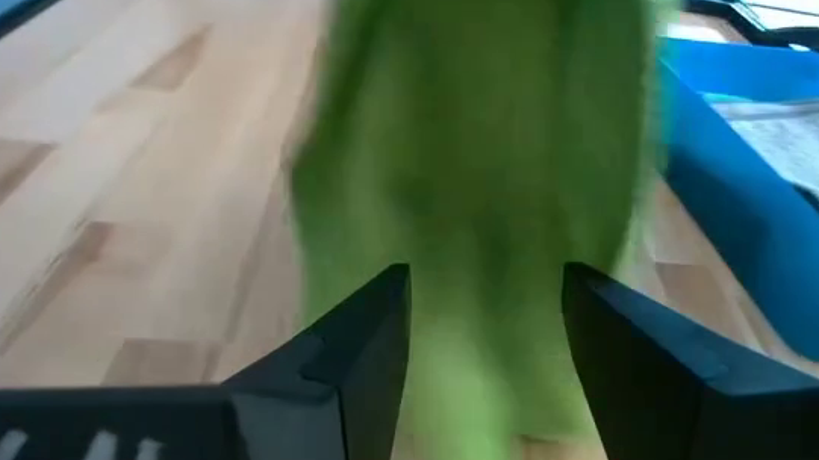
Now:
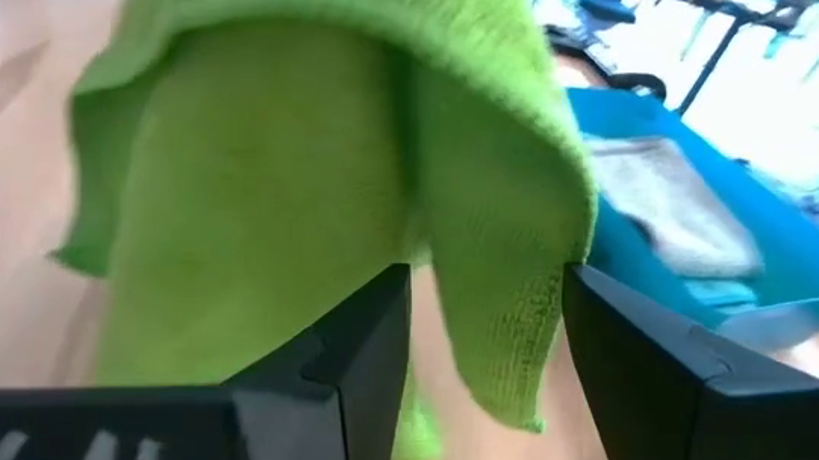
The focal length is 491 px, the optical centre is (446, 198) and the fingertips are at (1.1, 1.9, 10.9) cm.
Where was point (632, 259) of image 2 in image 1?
[798, 233]
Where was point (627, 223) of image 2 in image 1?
[794, 191]
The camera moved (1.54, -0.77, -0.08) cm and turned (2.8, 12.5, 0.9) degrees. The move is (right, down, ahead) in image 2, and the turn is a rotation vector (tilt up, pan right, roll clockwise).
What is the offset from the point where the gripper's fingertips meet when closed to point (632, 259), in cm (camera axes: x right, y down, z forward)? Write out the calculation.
Same point in image 1: (798, 233)
Lens distortion: small, but the parallax is too slight for a reliable depth
Depth ~ 28.4 cm
Right of the camera = (x - centre x) * depth / focal length = (632 - 446) * 28.4 / 491 = 10.8 cm
Down from the camera = (y - centre y) * depth / focal length = (259 - 198) * 28.4 / 491 = 3.5 cm
From the fingertips = (right, down, depth) - fingertips = (10.8, 3.5, 28.4) - (1.1, 1.9, 10.9) = (9.7, 1.6, 17.5) cm
Would closing now pinch that exact spot? no
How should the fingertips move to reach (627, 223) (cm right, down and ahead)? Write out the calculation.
Same point in image 1: (794, 191)
Lens distortion: small, but the parallax is too slight for a reliable depth
Depth ~ 28.6 cm
Right of the camera = (x - centre x) * depth / focal length = (627 - 446) * 28.6 / 491 = 10.5 cm
Down from the camera = (y - centre y) * depth / focal length = (223 - 198) * 28.6 / 491 = 1.5 cm
From the fingertips = (right, down, depth) - fingertips = (10.5, 1.5, 28.6) - (1.1, 1.9, 10.9) = (9.4, -0.4, 17.7) cm
Would closing now pinch that exact spot? no
